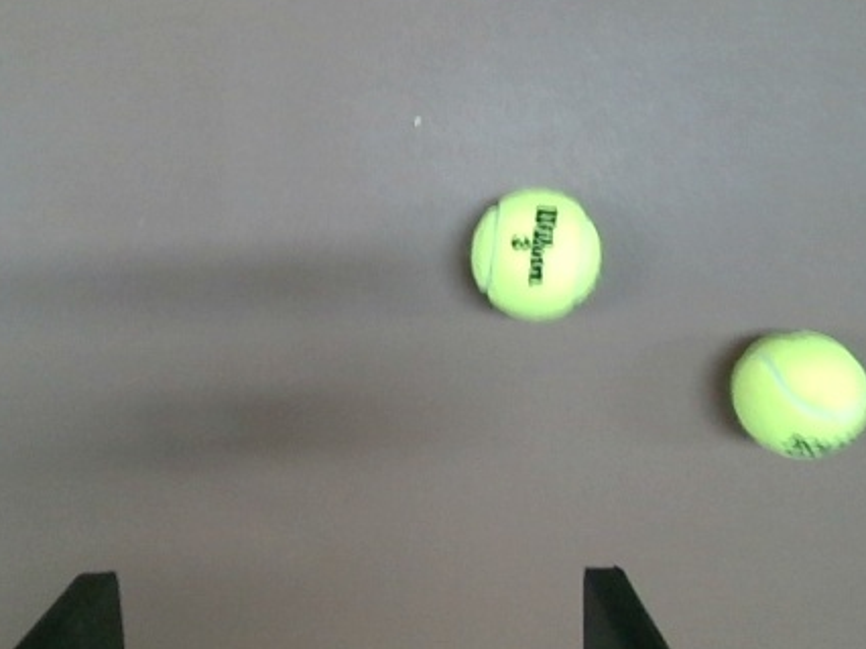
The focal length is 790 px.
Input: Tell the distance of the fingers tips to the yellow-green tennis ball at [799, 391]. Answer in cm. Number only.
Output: 33.1
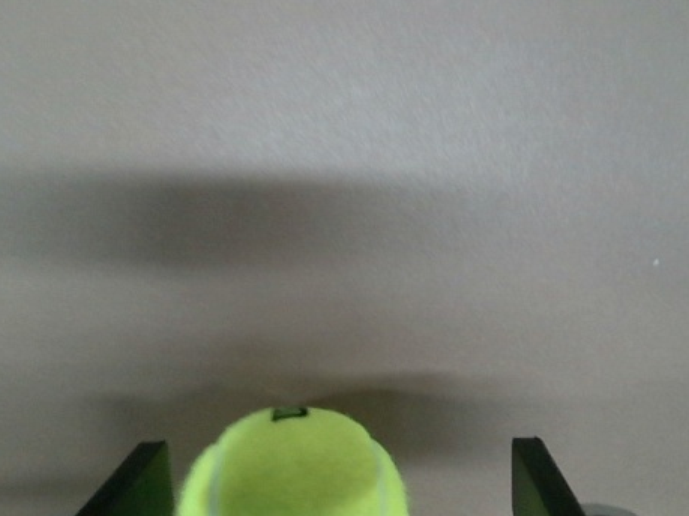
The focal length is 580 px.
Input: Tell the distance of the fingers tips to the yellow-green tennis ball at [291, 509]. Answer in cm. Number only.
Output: 2.0
